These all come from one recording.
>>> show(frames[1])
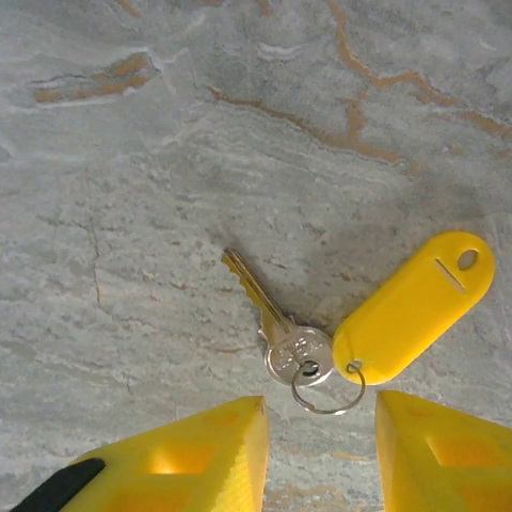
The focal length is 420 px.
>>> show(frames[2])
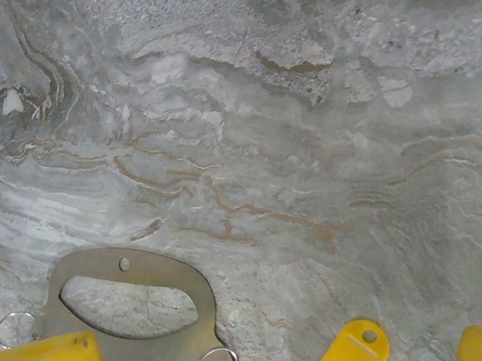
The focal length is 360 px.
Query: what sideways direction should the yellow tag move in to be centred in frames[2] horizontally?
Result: left
